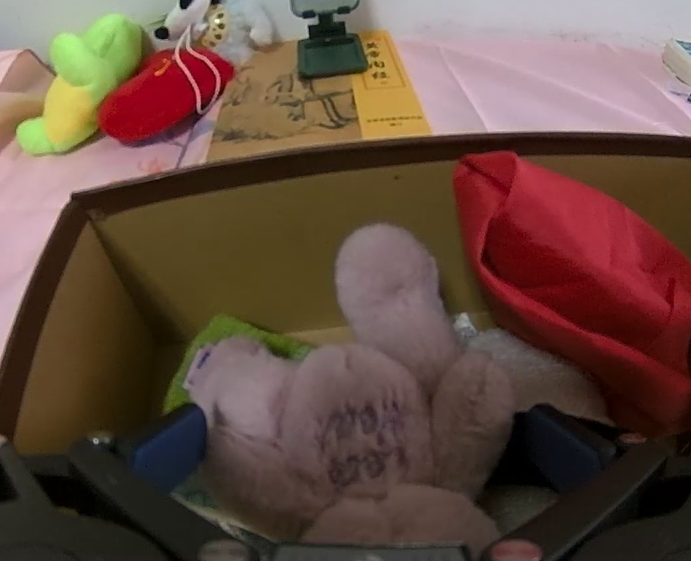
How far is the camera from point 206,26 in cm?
46.1

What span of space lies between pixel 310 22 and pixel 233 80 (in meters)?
0.121

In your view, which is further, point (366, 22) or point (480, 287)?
point (366, 22)

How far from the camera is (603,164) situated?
192 mm

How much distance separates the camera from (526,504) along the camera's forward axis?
12.2cm

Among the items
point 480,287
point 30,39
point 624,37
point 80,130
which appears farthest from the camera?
point 624,37

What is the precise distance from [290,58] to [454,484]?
476 millimetres

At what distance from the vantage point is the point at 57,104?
39.9 cm

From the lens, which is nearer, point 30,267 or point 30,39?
point 30,267

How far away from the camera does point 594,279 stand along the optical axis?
0.485 feet

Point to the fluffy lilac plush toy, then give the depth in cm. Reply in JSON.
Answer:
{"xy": [377, 392], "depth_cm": 13.4}

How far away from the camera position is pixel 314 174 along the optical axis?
0.615 ft

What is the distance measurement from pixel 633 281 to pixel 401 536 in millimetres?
115

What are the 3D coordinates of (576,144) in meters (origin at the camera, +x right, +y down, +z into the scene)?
(0.096, -0.057, 0.186)

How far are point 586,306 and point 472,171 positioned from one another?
2.39 inches

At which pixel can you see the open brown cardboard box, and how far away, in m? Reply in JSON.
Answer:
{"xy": [251, 166], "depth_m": 0.183}

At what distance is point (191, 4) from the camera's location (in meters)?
0.433

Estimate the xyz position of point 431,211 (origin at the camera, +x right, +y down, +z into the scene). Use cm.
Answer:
(3.5, -2.9, 20.4)

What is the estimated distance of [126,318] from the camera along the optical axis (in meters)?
0.210
